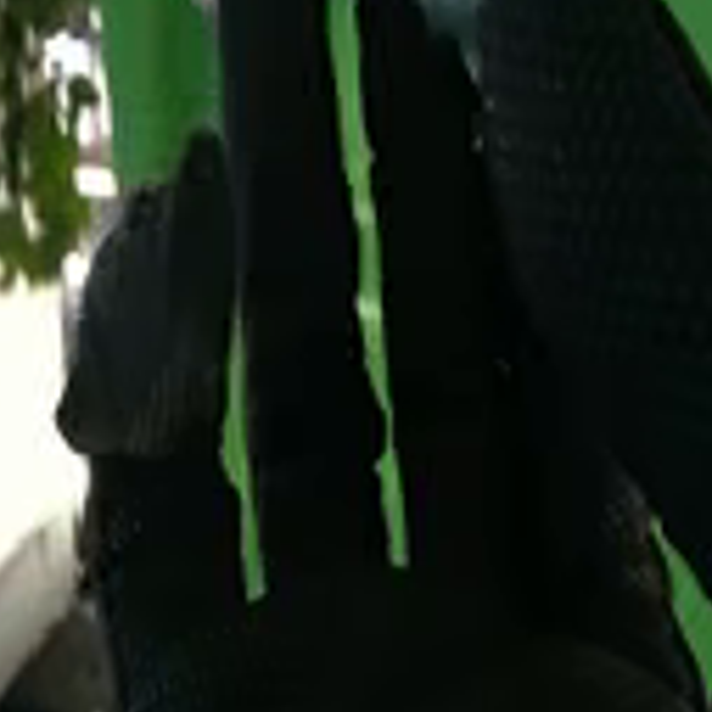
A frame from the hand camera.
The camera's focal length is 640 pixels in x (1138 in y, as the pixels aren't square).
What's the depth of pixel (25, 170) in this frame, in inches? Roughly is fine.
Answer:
125 in
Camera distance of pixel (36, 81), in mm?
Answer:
3127 mm
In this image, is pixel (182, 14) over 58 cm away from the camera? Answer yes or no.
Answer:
yes
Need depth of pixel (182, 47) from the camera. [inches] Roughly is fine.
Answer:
54 in
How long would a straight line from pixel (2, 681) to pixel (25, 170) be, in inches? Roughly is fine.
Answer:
65 in
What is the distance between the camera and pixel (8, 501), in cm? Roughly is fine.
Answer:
372 cm
